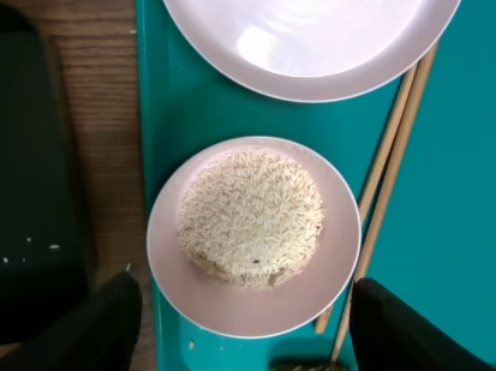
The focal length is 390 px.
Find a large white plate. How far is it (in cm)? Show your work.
Pixel: (311, 16)
Edges: (174, 20), (448, 20)
Span in pixels = 448 - 174 = 274 px
True span ~ 16.0 cm
Distance from the camera = focal length * true span / span in pixels = 390 * 16.0 / 274 = 22.8 cm
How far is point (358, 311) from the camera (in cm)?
9.0
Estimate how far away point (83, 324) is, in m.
0.066
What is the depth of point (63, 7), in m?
0.228
